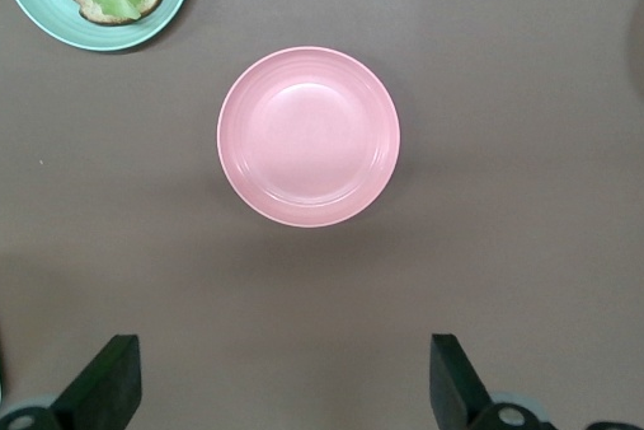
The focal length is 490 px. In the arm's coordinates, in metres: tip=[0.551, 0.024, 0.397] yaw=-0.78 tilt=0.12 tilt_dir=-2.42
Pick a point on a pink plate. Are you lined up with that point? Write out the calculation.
Pink plate: pixel (309, 121)
Going straight down, the gripper lands at: (311, 140)
Gap right in the picture ≈ -0.003 m
Gap up in the picture ≈ 0.021 m
Picture right, in the arm's axes = (cos(yaw), sin(yaw)) = (cos(-0.78), sin(-0.78)) = (0.711, -0.703)
Picture up, in the arm's axes = (-sin(yaw), cos(yaw)) = (0.703, 0.711)
Move = gap right × picture right + gap up × picture up = -0.003 × (0.711, -0.703) + 0.021 × (0.703, 0.711) = (0.013, 0.017) m
Goal = tip + move = (0.551, 0.024) + (0.013, 0.017) = (0.564, 0.041) m
Distance to move = √(0.013² + 0.017²) = 0.021 m
Lined up (within 0.02 m)? 0.021 ≥ 0.02, so no
